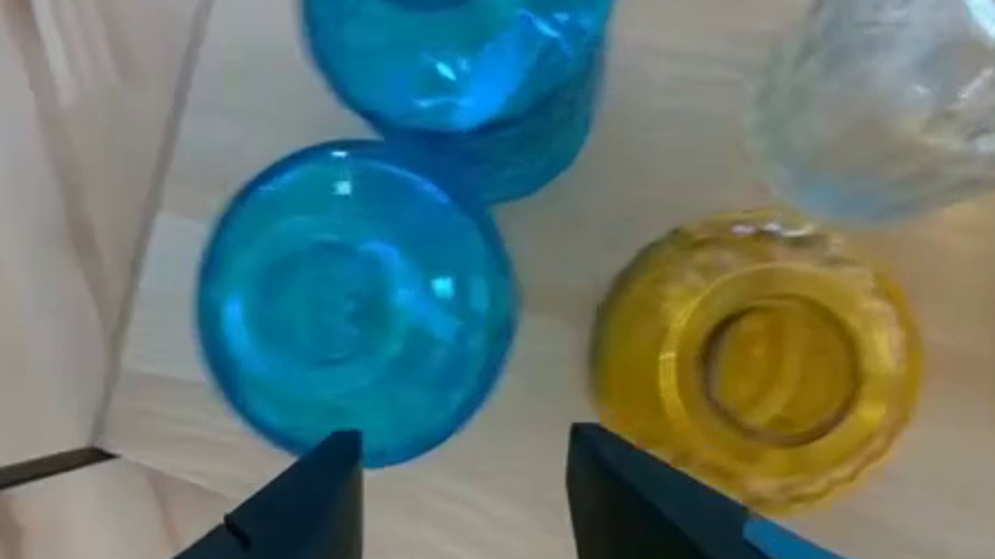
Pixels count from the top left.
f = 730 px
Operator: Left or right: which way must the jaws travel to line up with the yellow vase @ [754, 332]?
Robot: right
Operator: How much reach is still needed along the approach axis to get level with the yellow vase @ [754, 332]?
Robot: 2.1 centimetres
